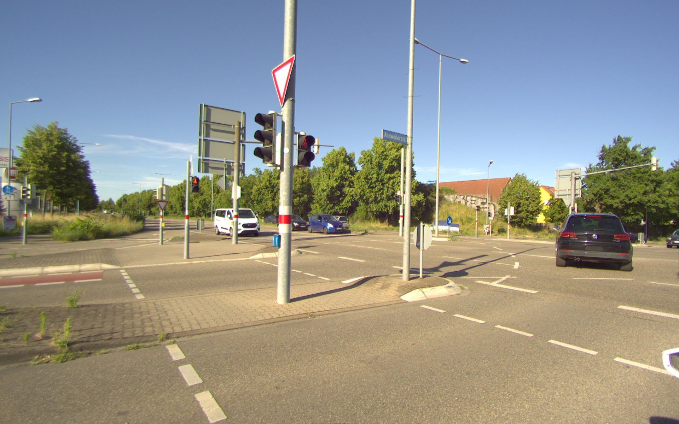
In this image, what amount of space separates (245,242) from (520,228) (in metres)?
38.8

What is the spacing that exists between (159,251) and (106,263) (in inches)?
130

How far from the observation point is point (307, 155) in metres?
6.07

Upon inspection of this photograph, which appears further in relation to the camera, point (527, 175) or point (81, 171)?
point (527, 175)

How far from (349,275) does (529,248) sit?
10.5m

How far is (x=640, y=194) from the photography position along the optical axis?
1744 inches

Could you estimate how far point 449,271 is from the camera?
374 inches

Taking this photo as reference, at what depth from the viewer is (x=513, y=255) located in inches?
501

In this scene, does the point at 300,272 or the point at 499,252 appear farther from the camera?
the point at 499,252

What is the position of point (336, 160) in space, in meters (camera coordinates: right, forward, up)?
(-0.83, 55.54, 8.30)

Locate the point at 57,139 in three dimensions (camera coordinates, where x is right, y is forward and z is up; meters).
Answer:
(-22.76, 27.82, 5.81)

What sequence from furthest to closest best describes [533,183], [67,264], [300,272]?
[533,183] → [67,264] → [300,272]

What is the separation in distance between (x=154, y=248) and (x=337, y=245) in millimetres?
7958

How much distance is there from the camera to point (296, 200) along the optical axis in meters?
63.1

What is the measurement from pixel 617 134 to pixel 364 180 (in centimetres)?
3563

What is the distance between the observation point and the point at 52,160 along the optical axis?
2789 cm

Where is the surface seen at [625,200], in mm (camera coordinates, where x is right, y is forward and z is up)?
(38104, 46884, 1856)

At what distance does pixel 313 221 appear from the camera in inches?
1132

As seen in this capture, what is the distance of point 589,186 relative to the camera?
47.5 meters

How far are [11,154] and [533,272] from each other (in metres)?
36.5

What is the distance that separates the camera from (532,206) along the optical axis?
4239 cm

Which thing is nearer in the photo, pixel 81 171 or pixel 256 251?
pixel 256 251

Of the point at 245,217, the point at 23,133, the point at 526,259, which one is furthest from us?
the point at 23,133
